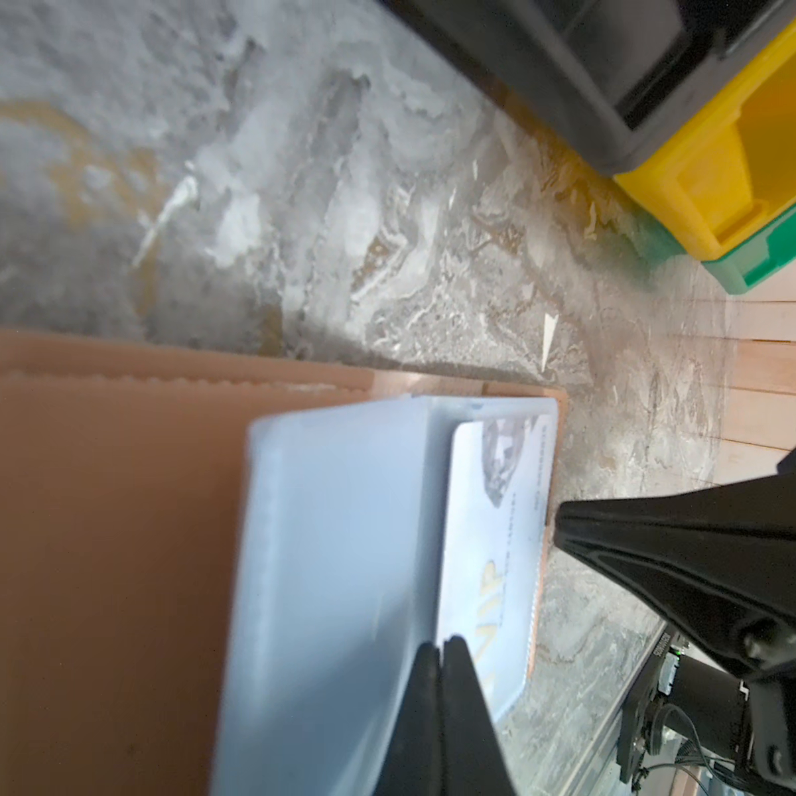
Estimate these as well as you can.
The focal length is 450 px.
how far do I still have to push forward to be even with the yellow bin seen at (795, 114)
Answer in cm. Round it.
About 14 centimetres.

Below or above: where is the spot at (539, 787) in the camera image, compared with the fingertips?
Below.

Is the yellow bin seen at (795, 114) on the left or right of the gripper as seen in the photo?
Right.

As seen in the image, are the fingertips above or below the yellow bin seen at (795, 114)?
Below.

